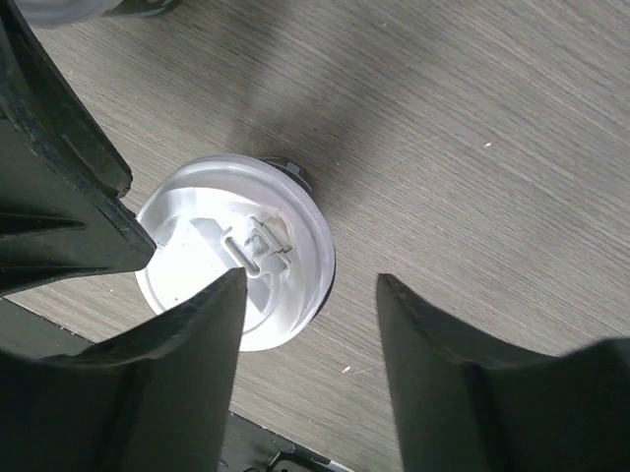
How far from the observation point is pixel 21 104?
7.7 centimetres

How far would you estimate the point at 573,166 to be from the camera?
23.2cm

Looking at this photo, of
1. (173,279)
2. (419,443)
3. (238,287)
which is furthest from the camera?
(173,279)

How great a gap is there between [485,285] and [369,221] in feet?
0.310

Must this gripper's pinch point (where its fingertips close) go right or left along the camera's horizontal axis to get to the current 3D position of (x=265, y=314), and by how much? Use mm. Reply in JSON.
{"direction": "left", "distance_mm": 20}

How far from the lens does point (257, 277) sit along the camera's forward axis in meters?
0.167

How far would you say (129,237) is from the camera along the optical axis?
5.31 inches

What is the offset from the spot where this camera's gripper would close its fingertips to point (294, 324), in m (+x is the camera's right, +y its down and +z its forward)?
(-0.007, 0.022, 0.021)

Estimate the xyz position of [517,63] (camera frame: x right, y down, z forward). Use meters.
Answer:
(0.113, -0.097, 0.215)

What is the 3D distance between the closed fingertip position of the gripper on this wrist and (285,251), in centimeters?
1.7

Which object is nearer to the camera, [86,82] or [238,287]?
[238,287]

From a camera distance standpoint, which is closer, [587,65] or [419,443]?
[419,443]

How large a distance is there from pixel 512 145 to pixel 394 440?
0.256 meters

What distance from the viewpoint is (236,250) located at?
6.42 inches

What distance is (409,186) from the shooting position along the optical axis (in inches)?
9.69

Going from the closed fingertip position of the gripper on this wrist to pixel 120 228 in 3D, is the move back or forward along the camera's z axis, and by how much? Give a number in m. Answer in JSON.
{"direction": "back", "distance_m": 0.020}

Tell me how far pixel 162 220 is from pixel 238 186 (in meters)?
0.038

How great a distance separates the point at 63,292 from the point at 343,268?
0.222 meters

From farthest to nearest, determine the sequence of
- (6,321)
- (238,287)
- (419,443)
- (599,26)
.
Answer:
1. (6,321)
2. (599,26)
3. (238,287)
4. (419,443)

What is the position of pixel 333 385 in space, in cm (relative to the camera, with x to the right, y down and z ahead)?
(1.4, 12.3, 31.3)

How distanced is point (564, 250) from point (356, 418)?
0.681ft

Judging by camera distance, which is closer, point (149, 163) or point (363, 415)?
point (149, 163)

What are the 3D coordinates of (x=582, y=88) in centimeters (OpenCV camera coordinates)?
(15.1, -8.4, 21.6)

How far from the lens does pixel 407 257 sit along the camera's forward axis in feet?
0.868

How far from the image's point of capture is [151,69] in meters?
0.233

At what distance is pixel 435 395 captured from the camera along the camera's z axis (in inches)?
3.05

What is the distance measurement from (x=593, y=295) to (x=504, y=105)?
0.148 metres
